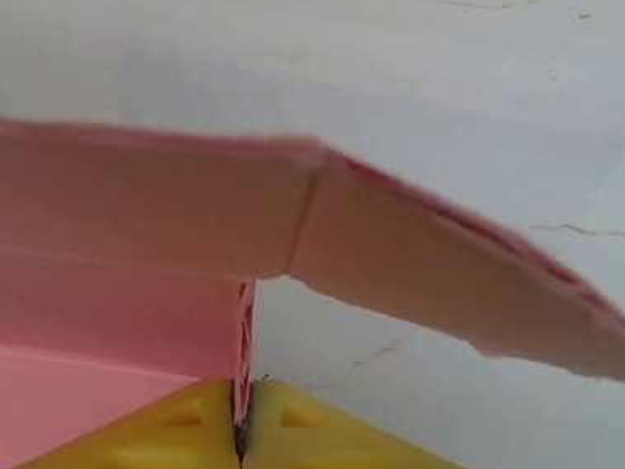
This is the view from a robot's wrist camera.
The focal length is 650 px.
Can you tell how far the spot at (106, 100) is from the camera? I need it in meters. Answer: 0.283 meters
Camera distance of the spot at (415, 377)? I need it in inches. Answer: 8.3 inches
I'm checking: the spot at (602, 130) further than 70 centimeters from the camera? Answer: No
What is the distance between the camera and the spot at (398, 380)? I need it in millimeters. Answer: 209 millimeters
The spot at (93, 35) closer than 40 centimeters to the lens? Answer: Yes
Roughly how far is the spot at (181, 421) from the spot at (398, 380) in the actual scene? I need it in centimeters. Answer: 13.7 centimeters
